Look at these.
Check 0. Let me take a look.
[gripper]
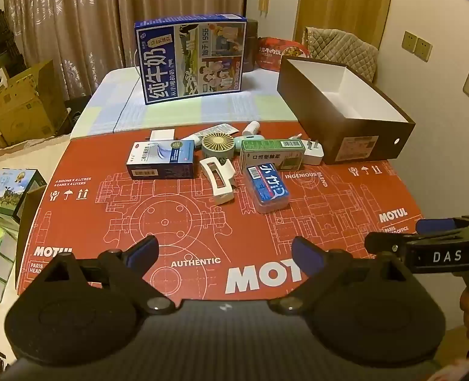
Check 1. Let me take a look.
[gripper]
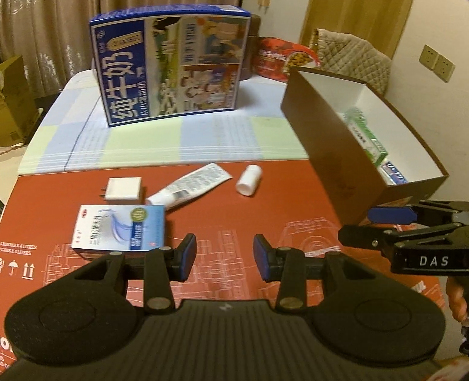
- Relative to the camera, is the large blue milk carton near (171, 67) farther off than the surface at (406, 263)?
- Yes.
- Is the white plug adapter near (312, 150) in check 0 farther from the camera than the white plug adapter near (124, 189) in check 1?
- Yes.
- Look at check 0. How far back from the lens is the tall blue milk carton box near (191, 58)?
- Around 49 cm.
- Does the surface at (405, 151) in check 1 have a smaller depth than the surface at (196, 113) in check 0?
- Yes.
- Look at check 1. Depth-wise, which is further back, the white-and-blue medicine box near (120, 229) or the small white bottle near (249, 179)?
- The small white bottle.
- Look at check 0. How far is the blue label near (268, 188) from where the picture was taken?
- Around 35 cm.
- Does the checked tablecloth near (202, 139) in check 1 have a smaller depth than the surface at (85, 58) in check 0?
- Yes.
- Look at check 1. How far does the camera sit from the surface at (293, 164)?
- Around 41 cm.
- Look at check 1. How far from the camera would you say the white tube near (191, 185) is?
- Around 33 cm.
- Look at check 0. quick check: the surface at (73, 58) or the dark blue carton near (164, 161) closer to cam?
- The dark blue carton near (164, 161).
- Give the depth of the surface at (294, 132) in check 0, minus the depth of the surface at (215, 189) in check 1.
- 17 cm.
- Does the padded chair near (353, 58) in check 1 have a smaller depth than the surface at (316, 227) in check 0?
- No.
